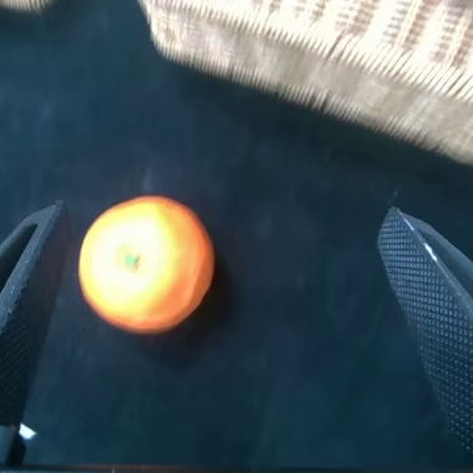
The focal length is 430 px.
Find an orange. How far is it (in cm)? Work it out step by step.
Position in the image: (147, 248)
Edges: (146, 196), (146, 331)
Size in pixels = 331 − 196 = 135 px
Real size ≈ 7.3 cm
Depth = focal length × real size / size in pixels = 430 × 7.3 / 135 = 23.3 cm
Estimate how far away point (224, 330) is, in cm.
25.9
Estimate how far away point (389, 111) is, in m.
0.23
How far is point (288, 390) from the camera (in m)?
0.24
